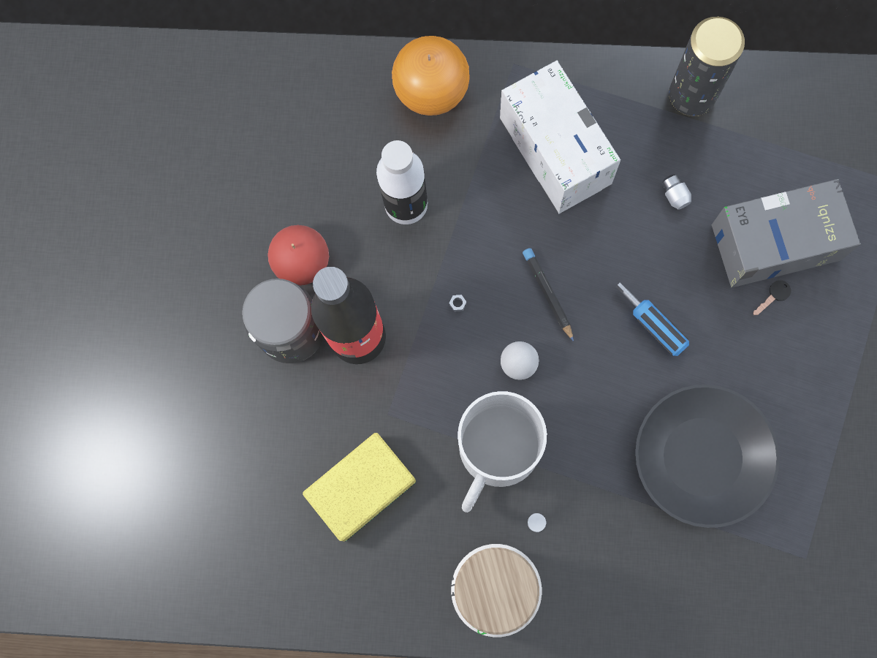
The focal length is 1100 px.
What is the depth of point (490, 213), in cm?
119.6
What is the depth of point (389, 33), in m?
1.68
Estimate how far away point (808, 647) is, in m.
1.09
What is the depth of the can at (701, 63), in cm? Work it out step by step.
Physical span ≈ 5.2 cm
Edge pixels: (682, 54), (728, 77)
Apparent span = √((728 - 682)² + (77 - 54)²) = 51 px
Distance from the camera = focal length · physical span / apparent span = 1100 · 5.2 / 51 = 112.2 cm
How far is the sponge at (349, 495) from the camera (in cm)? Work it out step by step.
Physical span ≈ 9.7 cm
Edge pixels: (321, 519), (396, 457)
Apparent span = √((396 - 321)² + (519 - 457)²) = 97 px
Distance from the camera = focal length · physical span / apparent span = 1100 · 9.7 / 97 = 110.0 cm
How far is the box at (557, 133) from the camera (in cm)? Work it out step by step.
Physical span ≈ 14.1 cm
Edge pixels: (523, 79), (594, 193)
Apparent span = √((594 - 523)² + (193 - 79)²) = 134 px
Distance from the camera = focal length · physical span / apparent span = 1100 · 14.1 / 134 = 115.7 cm
